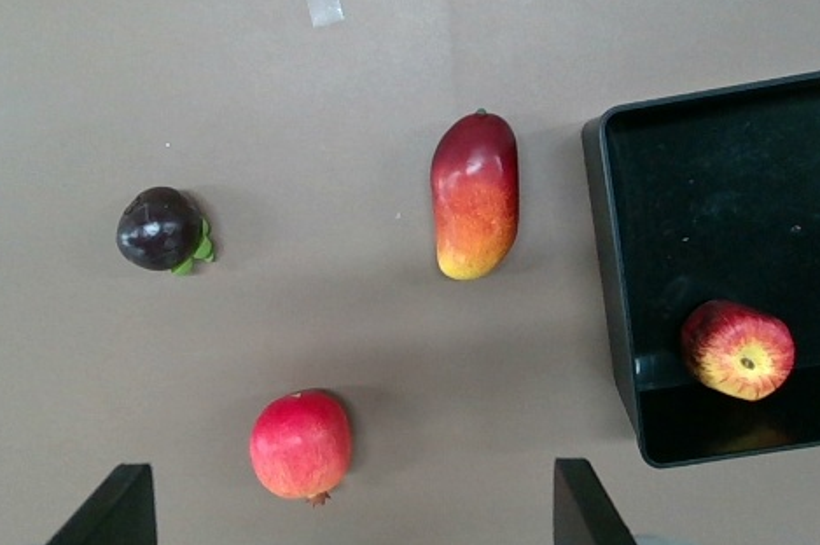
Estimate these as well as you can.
- Seen from the camera, which direction should I sweep my arm to get from the dark purple fruit @ (161, 229) over to the red-yellow mango: left or right?
= right
- After img = np.fliplr(img), which side of the dark purple fruit @ (161, 229) is the red-yellow mango on, left or right?
= left
